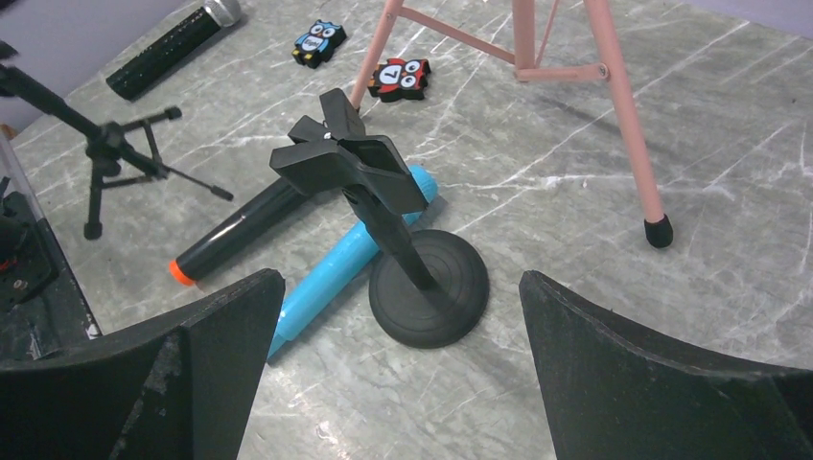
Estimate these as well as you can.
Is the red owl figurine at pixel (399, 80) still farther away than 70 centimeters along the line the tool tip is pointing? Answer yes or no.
no

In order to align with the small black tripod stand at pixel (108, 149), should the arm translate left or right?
I'd say left.

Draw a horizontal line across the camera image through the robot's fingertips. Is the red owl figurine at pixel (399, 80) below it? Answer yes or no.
No.

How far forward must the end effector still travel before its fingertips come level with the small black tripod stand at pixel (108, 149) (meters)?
Something like 0.224 meters.

